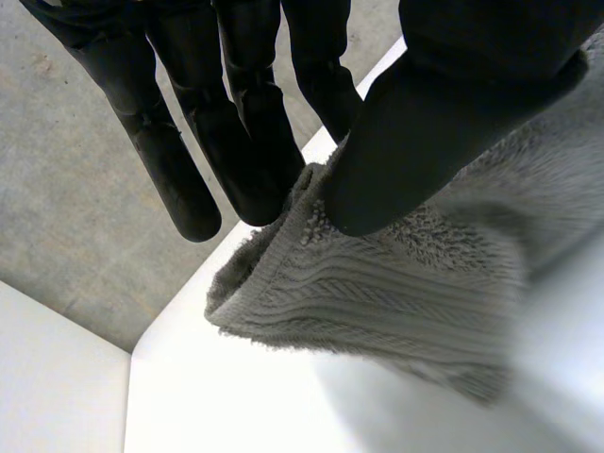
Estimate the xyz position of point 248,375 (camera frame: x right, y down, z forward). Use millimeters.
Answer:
(-59, 158, 400)

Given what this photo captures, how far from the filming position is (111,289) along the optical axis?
0.687 m

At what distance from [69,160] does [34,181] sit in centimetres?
6.4

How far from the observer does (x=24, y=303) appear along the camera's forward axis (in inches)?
24.06

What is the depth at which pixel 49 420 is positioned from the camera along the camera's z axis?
0.450 meters

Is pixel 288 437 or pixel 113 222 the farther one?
pixel 113 222

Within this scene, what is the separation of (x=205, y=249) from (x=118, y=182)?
0.200 metres

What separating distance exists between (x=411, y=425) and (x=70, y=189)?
2.102ft

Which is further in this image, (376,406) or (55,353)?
(55,353)

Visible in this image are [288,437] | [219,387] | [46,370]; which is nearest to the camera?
[288,437]

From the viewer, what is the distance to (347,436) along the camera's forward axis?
265 millimetres

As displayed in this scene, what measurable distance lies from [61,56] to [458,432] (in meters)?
0.729

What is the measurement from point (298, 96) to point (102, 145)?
0.379m

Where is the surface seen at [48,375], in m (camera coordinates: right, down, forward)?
(-0.356, 0.204, 0.513)

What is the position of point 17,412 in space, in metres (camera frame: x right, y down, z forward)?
(-0.335, 0.216, 0.432)

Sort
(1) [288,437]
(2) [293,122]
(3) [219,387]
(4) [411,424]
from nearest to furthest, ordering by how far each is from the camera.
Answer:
(4) [411,424]
(1) [288,437]
(3) [219,387]
(2) [293,122]

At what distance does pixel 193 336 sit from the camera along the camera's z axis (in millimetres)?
555

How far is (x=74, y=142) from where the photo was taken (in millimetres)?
620

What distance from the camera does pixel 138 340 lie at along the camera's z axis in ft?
2.345

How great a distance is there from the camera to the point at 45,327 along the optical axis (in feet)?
1.957

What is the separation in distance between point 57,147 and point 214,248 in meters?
0.320

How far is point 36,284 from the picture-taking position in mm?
640
